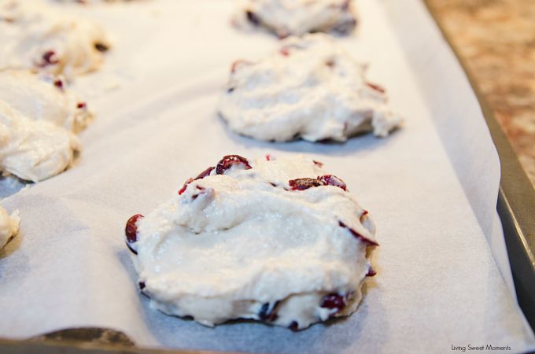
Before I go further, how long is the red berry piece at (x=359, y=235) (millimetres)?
13 mm
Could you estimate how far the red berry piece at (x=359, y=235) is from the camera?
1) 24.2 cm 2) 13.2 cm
1
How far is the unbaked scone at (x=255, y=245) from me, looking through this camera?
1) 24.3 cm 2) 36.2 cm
1
